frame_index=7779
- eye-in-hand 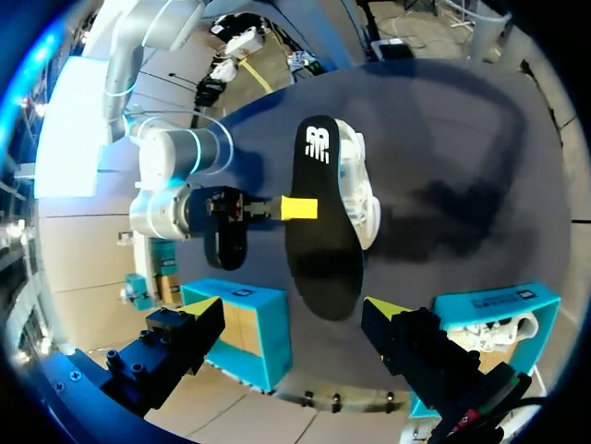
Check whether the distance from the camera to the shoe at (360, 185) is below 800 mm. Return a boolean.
True
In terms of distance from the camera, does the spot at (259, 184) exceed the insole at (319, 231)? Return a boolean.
True
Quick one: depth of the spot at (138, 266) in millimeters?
Its depth is about 1447 mm.
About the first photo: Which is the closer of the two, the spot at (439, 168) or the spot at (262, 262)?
The spot at (439, 168) sits closer.
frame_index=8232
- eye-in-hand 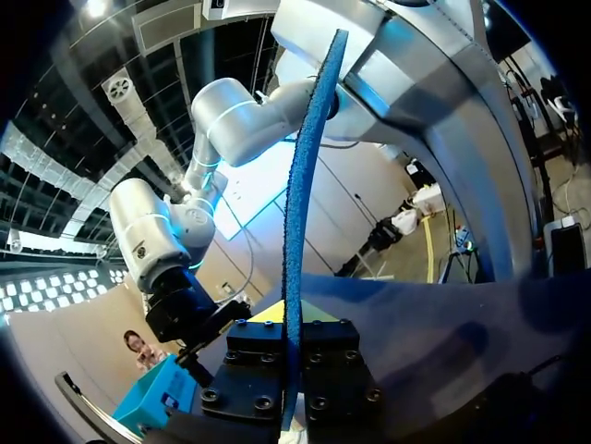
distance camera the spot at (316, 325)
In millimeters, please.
The depth is 81 mm.
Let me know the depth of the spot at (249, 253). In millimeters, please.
I'd estimate 2124 mm.
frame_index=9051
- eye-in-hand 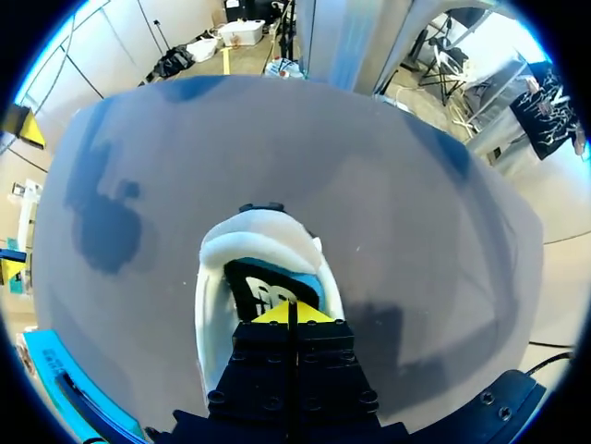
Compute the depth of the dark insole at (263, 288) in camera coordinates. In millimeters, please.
The dark insole at (263, 288) sits about 103 mm away.
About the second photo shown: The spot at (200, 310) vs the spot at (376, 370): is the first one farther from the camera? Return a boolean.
False
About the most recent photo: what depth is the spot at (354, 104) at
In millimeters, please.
Around 227 mm.
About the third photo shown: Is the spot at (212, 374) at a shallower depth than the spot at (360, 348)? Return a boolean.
True
